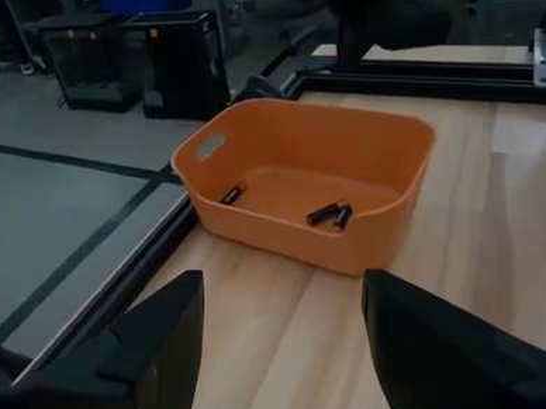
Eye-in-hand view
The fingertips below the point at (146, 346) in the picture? No.
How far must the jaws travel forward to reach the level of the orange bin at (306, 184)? Close to 354 mm.
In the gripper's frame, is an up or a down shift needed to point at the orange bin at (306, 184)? Shift down.
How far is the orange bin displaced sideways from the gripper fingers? That's 58 mm right.
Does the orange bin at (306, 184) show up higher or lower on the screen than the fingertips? The orange bin at (306, 184) is higher in the image.
